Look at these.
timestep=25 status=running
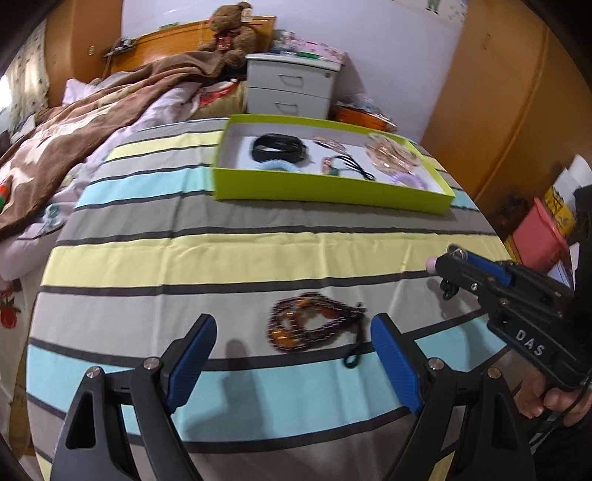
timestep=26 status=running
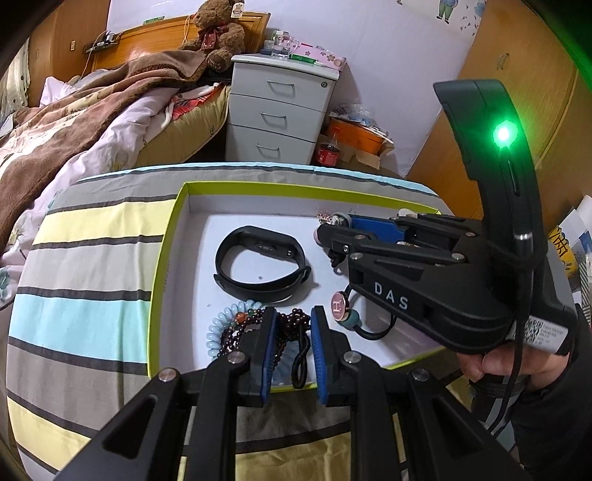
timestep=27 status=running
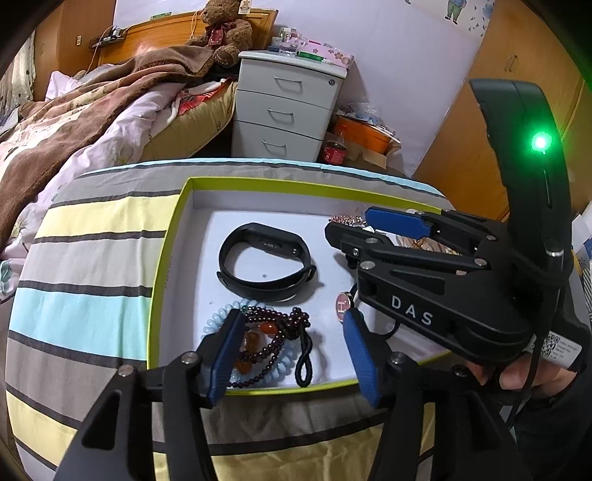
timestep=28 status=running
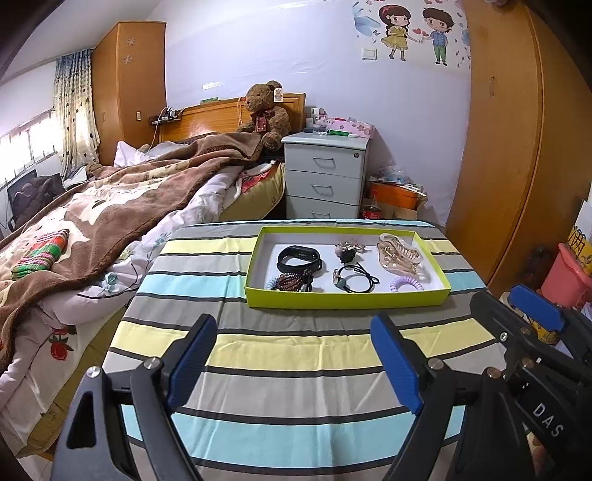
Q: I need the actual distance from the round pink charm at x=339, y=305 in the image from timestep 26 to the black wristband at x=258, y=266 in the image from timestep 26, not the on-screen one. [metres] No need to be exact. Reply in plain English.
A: Close to 0.07m.
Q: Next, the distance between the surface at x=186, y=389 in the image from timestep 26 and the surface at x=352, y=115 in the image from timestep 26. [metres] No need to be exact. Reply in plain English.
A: Around 1.28m, point to point.
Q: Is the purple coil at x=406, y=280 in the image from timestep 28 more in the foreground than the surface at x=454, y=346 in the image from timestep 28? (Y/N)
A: N.
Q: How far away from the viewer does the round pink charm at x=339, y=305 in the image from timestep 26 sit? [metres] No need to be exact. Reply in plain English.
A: I'd say 0.15m.
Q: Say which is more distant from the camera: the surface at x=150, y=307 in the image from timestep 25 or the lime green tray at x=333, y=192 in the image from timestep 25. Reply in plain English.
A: The lime green tray at x=333, y=192 in the image from timestep 25, it's more distant.
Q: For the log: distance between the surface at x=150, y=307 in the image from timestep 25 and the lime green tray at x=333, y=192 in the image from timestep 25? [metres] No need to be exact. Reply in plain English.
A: About 0.18m, straight-line.
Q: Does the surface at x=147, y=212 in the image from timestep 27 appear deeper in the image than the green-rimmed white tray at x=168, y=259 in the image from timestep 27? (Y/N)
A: Y.
